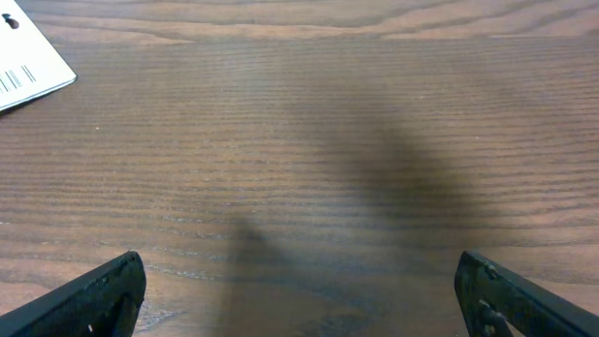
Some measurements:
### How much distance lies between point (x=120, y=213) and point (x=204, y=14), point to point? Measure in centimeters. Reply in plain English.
roughly 17.0 centimetres

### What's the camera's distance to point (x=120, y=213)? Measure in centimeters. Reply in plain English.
Roughly 16.5 centimetres from the viewpoint.

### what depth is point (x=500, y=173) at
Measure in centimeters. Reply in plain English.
Approximately 17.2 centimetres.

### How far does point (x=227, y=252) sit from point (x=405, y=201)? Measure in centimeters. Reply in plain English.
The distance is about 9.4 centimetres.

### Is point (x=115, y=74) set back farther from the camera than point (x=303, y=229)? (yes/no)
Yes

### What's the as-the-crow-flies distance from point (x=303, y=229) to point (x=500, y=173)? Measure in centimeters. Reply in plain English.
Roughly 11.1 centimetres.

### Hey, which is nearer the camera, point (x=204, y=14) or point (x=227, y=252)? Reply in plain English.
Point (x=227, y=252) is closest.

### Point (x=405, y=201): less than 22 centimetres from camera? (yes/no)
Yes

